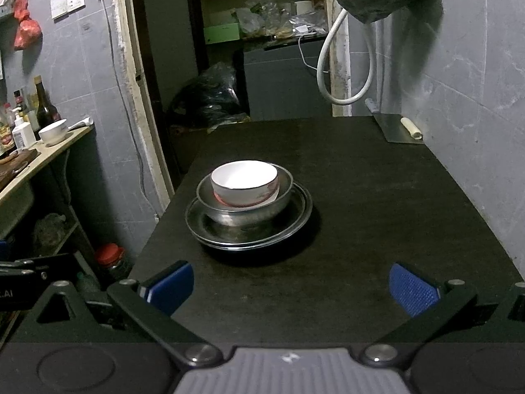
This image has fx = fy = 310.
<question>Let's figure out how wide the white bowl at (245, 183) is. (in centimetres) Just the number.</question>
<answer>8.3</answer>
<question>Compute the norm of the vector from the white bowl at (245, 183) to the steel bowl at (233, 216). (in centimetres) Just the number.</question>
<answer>4.4</answer>
